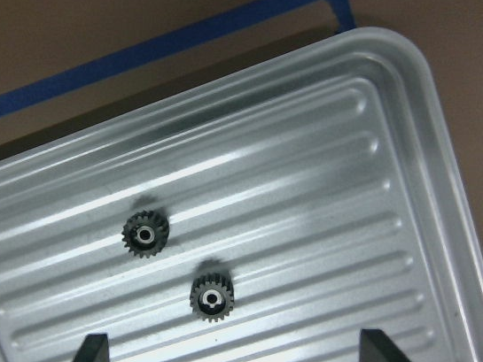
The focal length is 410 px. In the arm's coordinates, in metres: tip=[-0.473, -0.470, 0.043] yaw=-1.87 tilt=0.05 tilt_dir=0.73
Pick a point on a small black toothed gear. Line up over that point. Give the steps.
Small black toothed gear: at (212, 296)
Where the gripper would land: (229, 310)
Error right in the picture ≈ -0.008 m
Error up in the picture ≈ 0.005 m
Picture right, in the arm's axes = (cos(yaw), sin(yaw)) = (cos(-1.87), sin(-1.87)) = (-0.295, -0.956)
Picture up, in the arm's axes = (-sin(yaw), cos(yaw)) = (0.956, -0.295)
Move = error right × picture right + error up × picture up = -0.008 × (-0.295, -0.956) + 0.005 × (0.956, -0.295) = (0.007, 0.006) m
Target = tip + move = (-0.473, -0.470) + (0.007, 0.006) = (-0.466, -0.464) m
Distance to move = √(0.007² + 0.006²) = 0.009 m
Lined up before moving (within 0.02 m)? 0.009 < 0.02, so yes
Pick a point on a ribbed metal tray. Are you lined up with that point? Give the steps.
Ribbed metal tray: at (300, 173)
Where the gripper would land: (229, 310)
Error right in the picture ≈ 0.035 m
Error up in the picture ≈ 0.063 m
Picture right, in the arm's axes = (cos(yaw), sin(yaw)) = (cos(-1.87), sin(-1.87)) = (-0.295, -0.956)
Picture up, in the arm's axes = (-sin(yaw), cos(yaw)) = (0.956, -0.295)
Move = error right × picture right + error up × picture up = 0.035 × (-0.295, -0.956) + 0.063 × (0.956, -0.295) = (0.050, -0.052) m
Target = tip + move = (-0.473, -0.470) + (0.050, -0.052) = (-0.423, -0.522) m
Distance to move = √(0.050² + (-0.052)²) = 0.072 m
Lined up (within 0.02 m)? 0.072 ≥ 0.02, so no
